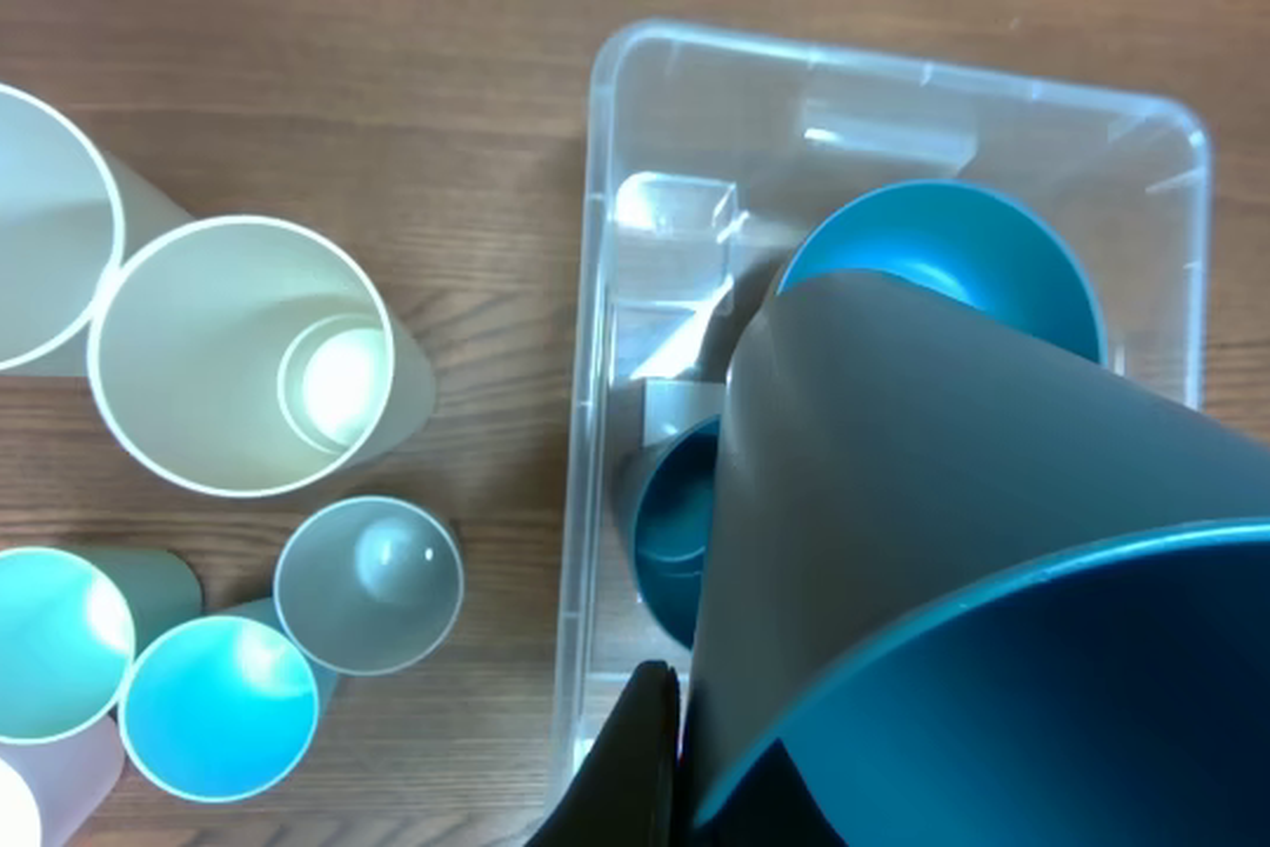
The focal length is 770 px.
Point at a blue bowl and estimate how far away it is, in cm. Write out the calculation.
Position in the image: (941, 234)
Opposite edges: (819, 226), (1088, 285)
Size in the image = √((1088 - 819)² + (285 - 226)²) = 275 px
Real size ≈ 13.7 cm
Depth = focal length × real size / size in the image = 770 × 13.7 / 275 = 38.4 cm
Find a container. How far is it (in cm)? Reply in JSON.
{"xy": [753, 128], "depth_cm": 36.6}
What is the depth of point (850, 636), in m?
0.07
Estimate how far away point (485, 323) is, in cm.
41.7
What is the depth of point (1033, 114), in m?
0.34
